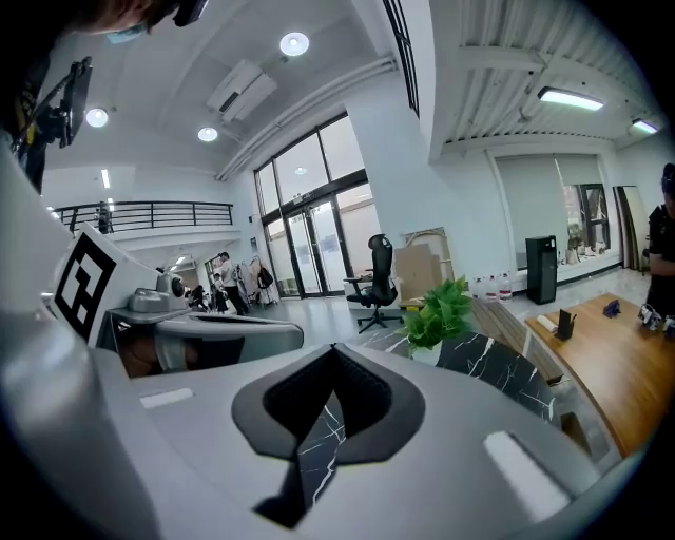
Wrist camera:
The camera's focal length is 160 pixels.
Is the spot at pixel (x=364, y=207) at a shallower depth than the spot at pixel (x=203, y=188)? Yep
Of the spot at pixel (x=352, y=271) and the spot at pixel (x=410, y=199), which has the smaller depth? The spot at pixel (x=410, y=199)
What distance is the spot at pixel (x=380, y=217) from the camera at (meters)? 2.95 metres
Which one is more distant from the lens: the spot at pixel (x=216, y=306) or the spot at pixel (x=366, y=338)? The spot at pixel (x=216, y=306)
